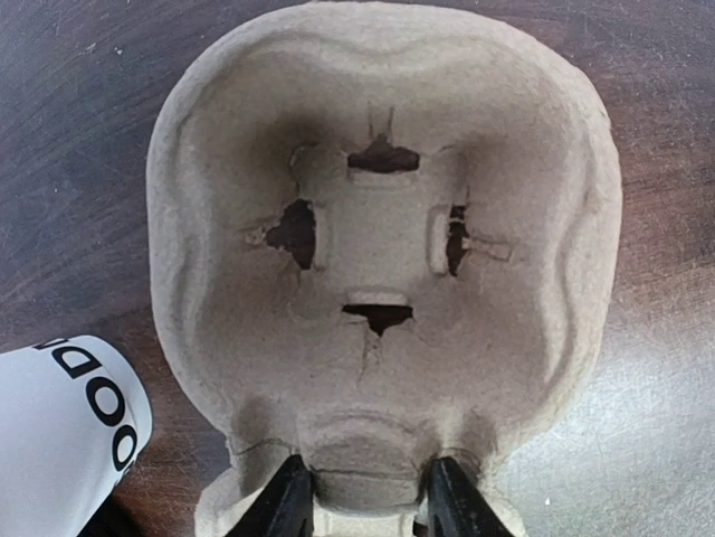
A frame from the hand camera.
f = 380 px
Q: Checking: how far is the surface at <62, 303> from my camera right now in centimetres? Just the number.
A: 13.4
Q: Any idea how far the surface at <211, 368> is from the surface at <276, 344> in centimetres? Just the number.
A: 1.9
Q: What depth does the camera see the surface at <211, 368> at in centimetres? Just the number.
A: 8.3
